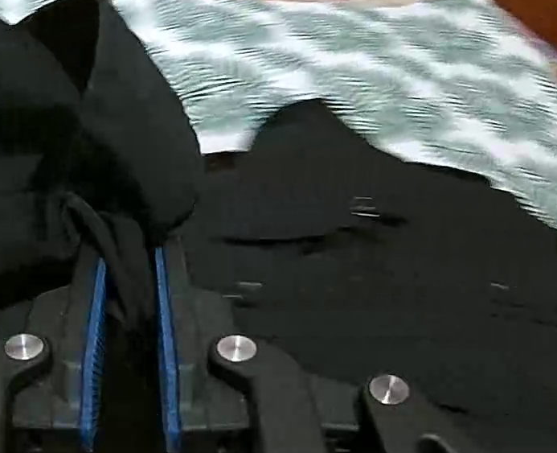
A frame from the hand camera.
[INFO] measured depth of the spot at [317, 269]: 36 centimeters
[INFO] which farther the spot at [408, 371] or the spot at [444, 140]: the spot at [444, 140]
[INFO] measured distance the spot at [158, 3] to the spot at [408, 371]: 60 centimeters
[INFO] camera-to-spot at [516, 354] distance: 34 centimeters
